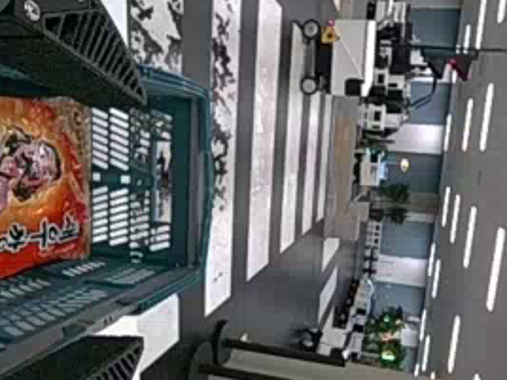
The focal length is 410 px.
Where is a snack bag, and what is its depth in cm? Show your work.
Position in the image: (21, 137)
Edges: (20, 98), (22, 268)
Apparent span = sqrt((22 - 20)**2 + (268 - 98)**2) = 170 px
True span ~ 14.8 cm
Distance = focal length * true span / apparent span = 410 * 14.8 / 170 = 35.7 cm
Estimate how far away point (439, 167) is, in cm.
1311.5
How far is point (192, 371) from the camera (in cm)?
243.8
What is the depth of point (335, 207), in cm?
687.8
